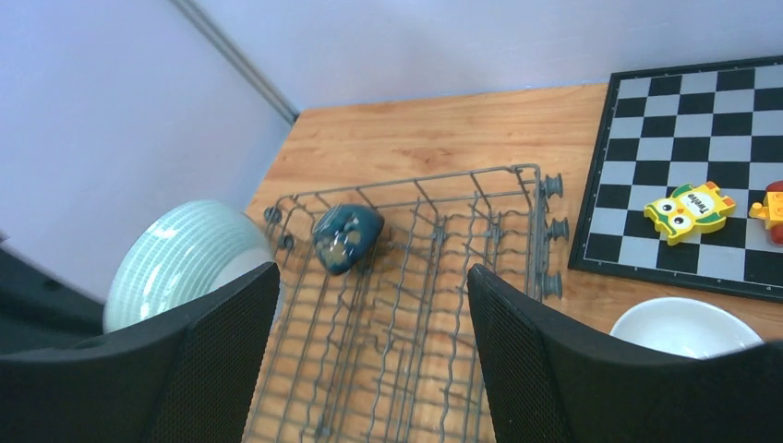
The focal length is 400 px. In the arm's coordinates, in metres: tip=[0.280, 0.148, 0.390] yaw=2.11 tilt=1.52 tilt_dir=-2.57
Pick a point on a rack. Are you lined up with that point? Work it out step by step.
Rack: at (370, 378)
Going straight down, the gripper lands at: (543, 428)
Offset right in the image ≈ -0.213 m
Offset up in the image ≈ 0.077 m
Image right, in the arm's axes = (cos(yaw), sin(yaw)) = (cos(2.11), sin(2.11)) = (-0.513, 0.858)
Image up, in the arm's axes = (-sin(yaw), cos(yaw)) = (-0.858, -0.513)
Move = offset right × image right + offset up × image up = -0.213 × (-0.513, 0.858) + 0.077 × (-0.858, -0.513) = (0.043, -0.222) m
New position = tip + move = (0.280, 0.148) + (0.043, -0.222) = (0.323, -0.074) m
Distance to move = √(0.043² + (-0.222)²) = 0.226 m
Lined up (within 0.02 m)? 0.226 ≥ 0.02, so no
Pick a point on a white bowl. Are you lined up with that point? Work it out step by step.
White bowl: at (202, 245)
Going straight down, the gripper lands at: (543, 428)
Offset right in the image ≈ -0.109 m
Offset up in the image ≈ 0.045 m
Image right, in the arm's axes = (cos(yaw), sin(yaw)) = (cos(2.11), sin(2.11)) = (-0.513, 0.858)
Image up, in the arm's axes = (-sin(yaw), cos(yaw)) = (-0.858, -0.513)
Move = offset right × image right + offset up × image up = -0.109 × (-0.513, 0.858) + 0.045 × (-0.858, -0.513) = (0.017, -0.117) m
New position = tip + move = (0.280, 0.148) + (0.017, -0.117) = (0.297, 0.031) m
Distance to move = √(0.017² + (-0.117)²) = 0.118 m
Lined up (within 0.02 m)? 0.118 ≥ 0.02, so no
